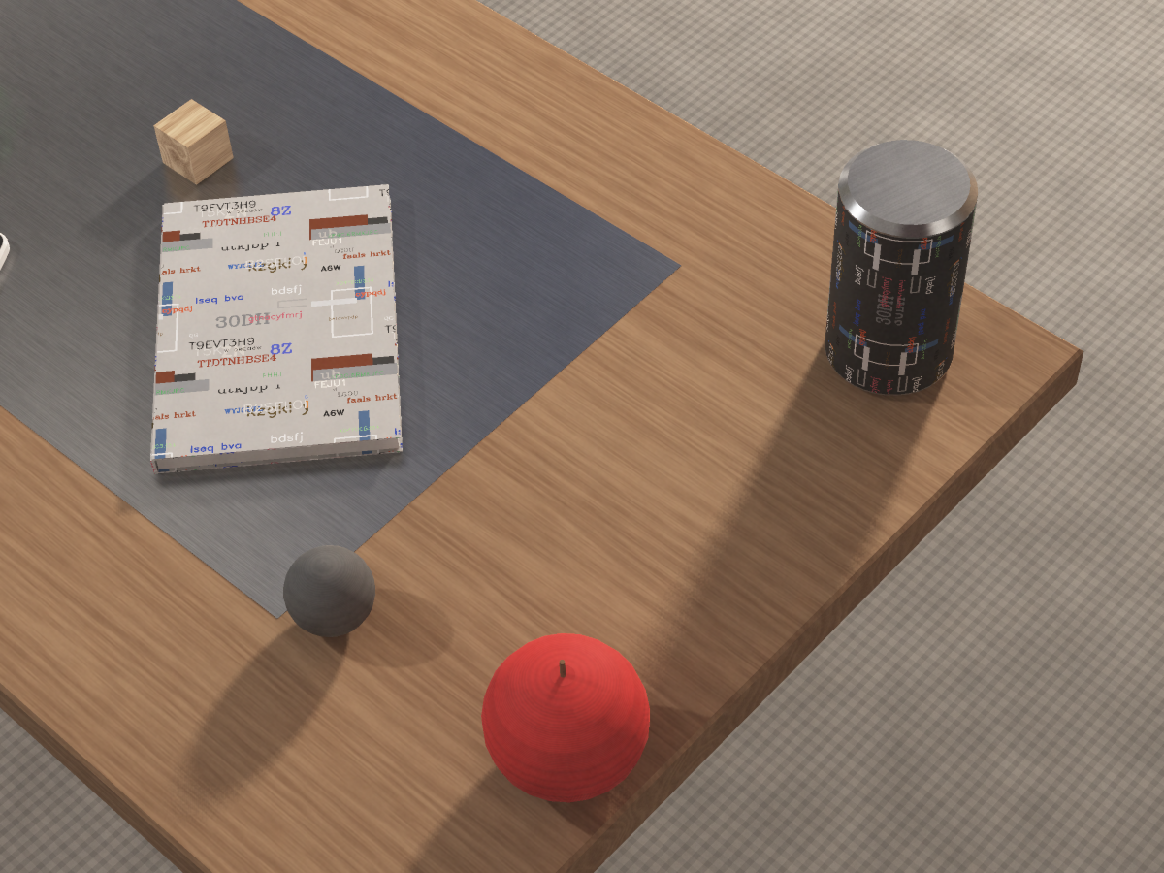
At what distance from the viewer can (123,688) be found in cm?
100.3

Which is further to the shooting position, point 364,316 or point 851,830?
point 851,830

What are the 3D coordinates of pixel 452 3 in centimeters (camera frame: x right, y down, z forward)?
(-7.9, -26.3, 131.0)

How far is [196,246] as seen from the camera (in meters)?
1.17

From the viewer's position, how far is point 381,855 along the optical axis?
944mm

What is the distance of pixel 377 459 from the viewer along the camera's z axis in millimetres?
1085

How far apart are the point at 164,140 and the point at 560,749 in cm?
47.7

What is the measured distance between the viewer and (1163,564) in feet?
6.42

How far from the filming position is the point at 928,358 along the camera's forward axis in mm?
1080

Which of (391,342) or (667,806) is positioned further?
(667,806)

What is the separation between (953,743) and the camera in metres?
1.84

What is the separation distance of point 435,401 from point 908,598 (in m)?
0.93

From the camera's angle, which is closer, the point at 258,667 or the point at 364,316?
the point at 258,667

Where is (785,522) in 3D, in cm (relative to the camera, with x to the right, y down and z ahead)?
(9.9, 4.2, 105.2)

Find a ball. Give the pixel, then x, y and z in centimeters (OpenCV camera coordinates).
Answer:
(329, 591), at (-11.5, 7.1, 98.7)

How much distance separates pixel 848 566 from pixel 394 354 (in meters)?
0.26

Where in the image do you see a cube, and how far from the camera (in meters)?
(193, 142), 1.196 meters

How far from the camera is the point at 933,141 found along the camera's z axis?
2.32 meters

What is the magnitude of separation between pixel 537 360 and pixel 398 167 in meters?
0.17
